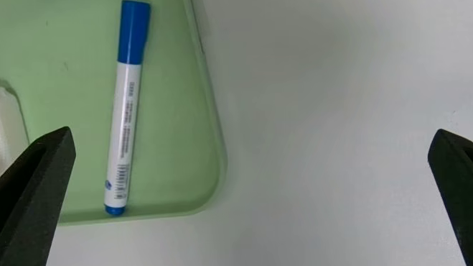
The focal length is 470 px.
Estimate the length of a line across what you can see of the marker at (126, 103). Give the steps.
Real size: about 14.4 cm
Edge pixels: (116, 215), (136, 0)
Size in pixels = sqrt((136 - 116)^2 + (215 - 0)^2) = 216 px
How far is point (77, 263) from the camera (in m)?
0.38
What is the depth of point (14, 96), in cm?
35.3
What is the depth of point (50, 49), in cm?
33.3
